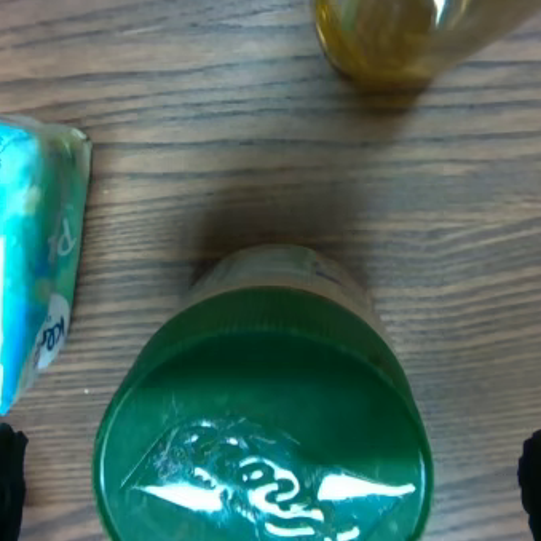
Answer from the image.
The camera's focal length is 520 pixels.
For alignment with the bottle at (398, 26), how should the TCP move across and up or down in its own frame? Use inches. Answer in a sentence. The gripper should go 0.9 in to the right and 2.8 in up.
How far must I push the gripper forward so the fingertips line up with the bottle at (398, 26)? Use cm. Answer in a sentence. In the pointing direction, the distance still to close between the jaws and the bottle at (398, 26) is 4.4 cm.
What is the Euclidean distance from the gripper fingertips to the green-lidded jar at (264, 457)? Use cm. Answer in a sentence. Right now, the green-lidded jar at (264, 457) is 0.4 cm from the gripper tips.
